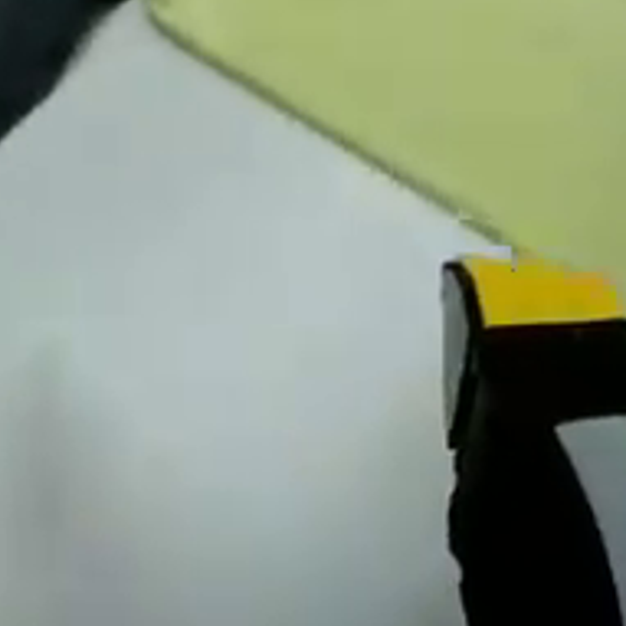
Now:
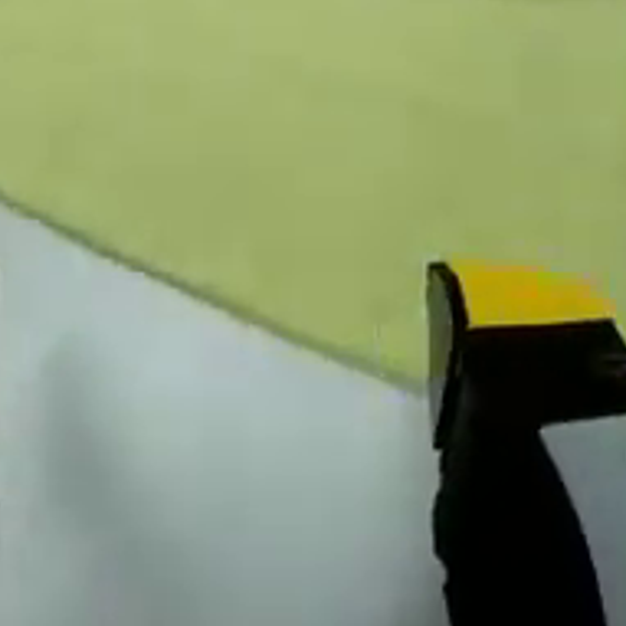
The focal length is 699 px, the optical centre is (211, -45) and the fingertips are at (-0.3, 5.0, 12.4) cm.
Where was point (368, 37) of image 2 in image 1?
[618, 39]
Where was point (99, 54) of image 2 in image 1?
[393, 8]
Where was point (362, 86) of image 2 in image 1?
[612, 80]
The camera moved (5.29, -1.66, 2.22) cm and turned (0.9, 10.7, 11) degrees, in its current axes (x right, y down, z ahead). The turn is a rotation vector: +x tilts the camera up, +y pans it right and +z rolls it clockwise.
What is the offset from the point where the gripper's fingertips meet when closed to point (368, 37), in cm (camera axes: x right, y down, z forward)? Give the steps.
In image 1: (618, 39)
Lens distortion: too large to triangulate
Estimated depth ≈ 20.1 cm
Right of the camera = (x - centre x) · depth / focal length = (368 - 211) · 20.1 / 699 = 4.5 cm
Down from the camera = (y - centre y) · depth / focal length = (37 - (-45)) · 20.1 / 699 = 2.4 cm
From the fingertips = (right, down, depth) - fingertips = (4.5, 2.4, 20.1) - (-0.3, 5.0, 12.4) = (4.8, -2.6, 7.7) cm
Between the fingers? no
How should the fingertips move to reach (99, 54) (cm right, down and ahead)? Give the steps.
In image 1: (393, 8)
Lens distortion: small
With the camera's turn undone = (393, 8) rotated by (-0.9, -10.7, -11) degrees = (267, -5)
Parallax in x = 267 - 99 = 168 px
Pixels from centre = 267 - 211 = 56 px
Depth = (focal length · move right - pixels from centre · move ahead) / parallax = (699 · 5.29 - 56 · 2.22) / 168 = (3697.71 - 124.32) / 168 = 3573.39 / 168 = 21.3 cm
Right of the camera = (x - centre x) · depth / focal length = (99 - 211) · 21.3 / 699 = -3.4 cm
Down from the camera = (y - centre y) · depth / focal length = (54 - (-45)) · 21.3 / 699 = 3.0 cm
From the fingertips = (right, down, depth) - fingertips = (-3.4, 3.0, 21.3) - (-0.3, 5.0, 12.4) = (-3.1, -2.0, 8.9) cm
Between the fingers? no
